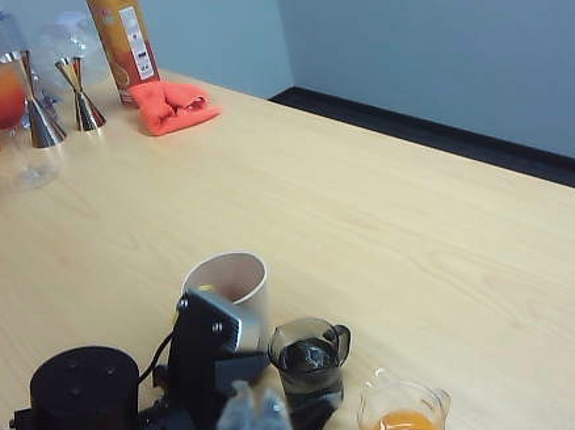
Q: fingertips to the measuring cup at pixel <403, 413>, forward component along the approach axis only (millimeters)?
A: 225 mm
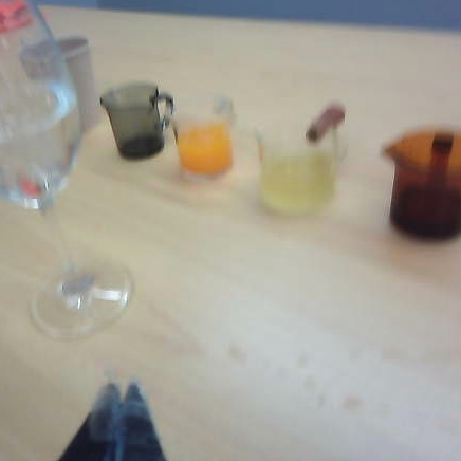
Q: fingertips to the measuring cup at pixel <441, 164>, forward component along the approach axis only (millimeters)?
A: 221 mm
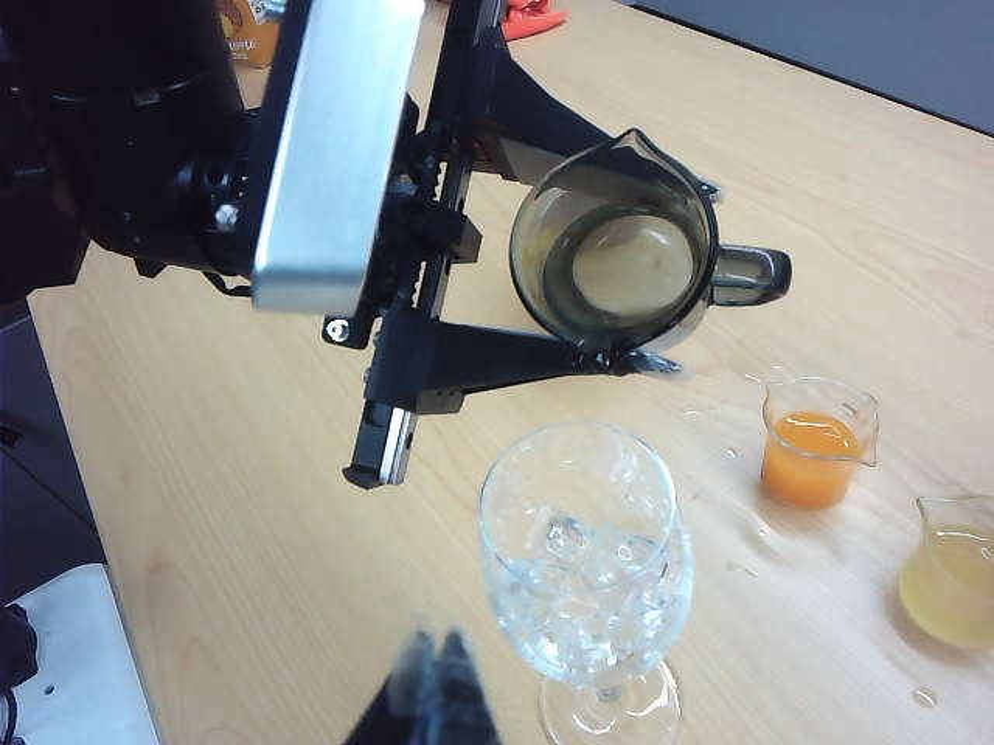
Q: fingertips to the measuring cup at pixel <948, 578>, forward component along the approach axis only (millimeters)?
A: 192 mm
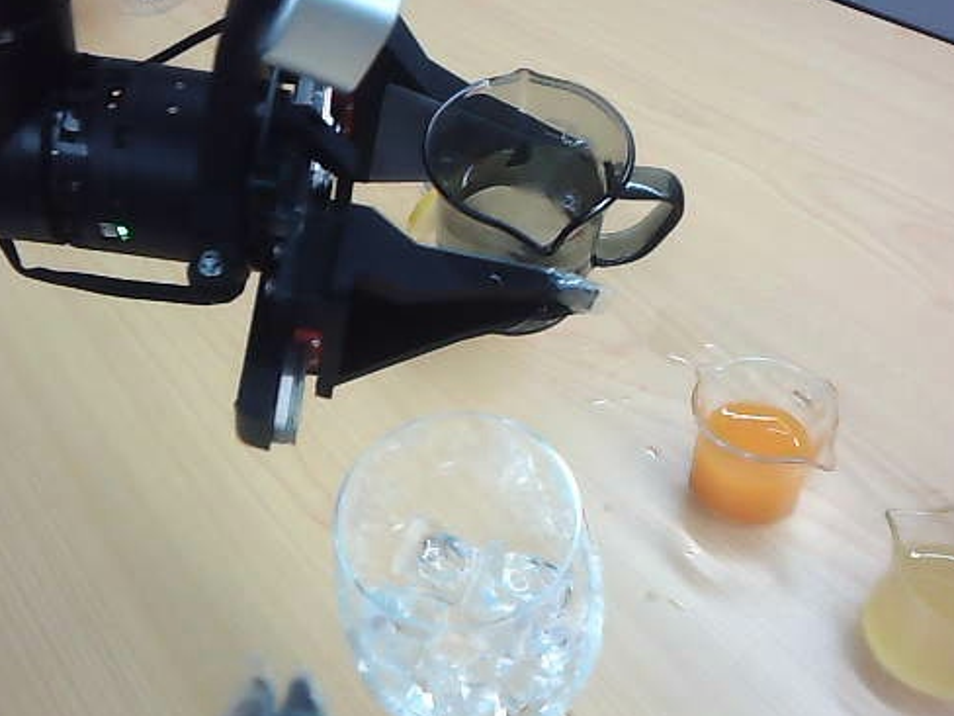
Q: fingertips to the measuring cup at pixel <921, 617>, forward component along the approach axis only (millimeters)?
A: 190 mm
